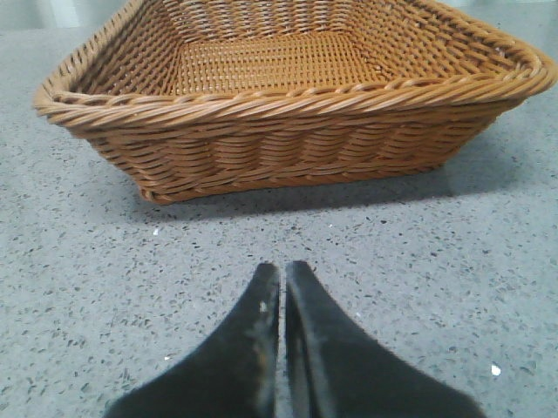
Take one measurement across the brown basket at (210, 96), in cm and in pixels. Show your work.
Actual size ≈ 21.0 cm
Edges: (35, 101), (520, 101)
Size in the image = 520 − 35 = 485 px
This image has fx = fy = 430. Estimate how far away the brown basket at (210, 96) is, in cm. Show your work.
Depth = focal length × actual size / size in the image = 430 × 21.0 / 485 = 18.6 cm
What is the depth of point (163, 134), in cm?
18.5
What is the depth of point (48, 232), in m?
0.22
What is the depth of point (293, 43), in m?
0.43
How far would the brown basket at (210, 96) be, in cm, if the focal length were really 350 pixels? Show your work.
Depth = focal length × actual size / size in the image = 350 × 21.0 / 485 = 15.2 cm
